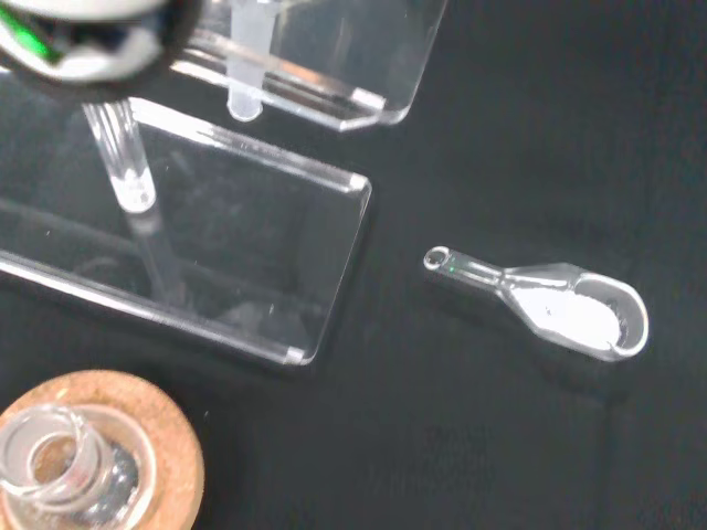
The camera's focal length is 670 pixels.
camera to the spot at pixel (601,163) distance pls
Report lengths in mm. 354 mm
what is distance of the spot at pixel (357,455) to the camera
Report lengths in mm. 282 mm
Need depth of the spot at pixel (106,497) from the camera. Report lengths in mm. 226 mm
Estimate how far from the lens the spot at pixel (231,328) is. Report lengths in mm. 293 mm
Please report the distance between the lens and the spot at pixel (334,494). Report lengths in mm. 275 mm
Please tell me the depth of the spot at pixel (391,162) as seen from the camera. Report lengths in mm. 335 mm
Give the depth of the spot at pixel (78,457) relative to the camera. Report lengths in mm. 190 mm
